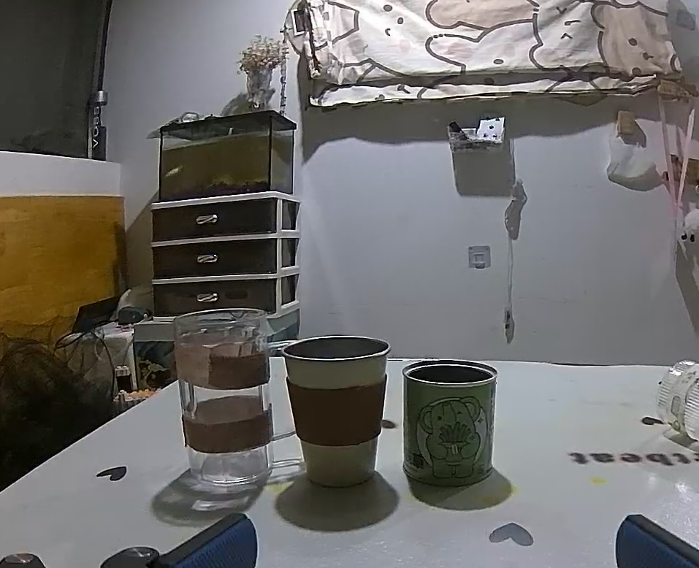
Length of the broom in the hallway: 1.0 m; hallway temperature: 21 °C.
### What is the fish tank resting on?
A set of drawers

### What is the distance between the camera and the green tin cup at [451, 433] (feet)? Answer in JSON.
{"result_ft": 1.3}

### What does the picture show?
Three cups or containers stand in a row on a white table, with a drawer unit holding a tank and a pale wall behind them.

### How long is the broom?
1.0 m

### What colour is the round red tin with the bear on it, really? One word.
Green

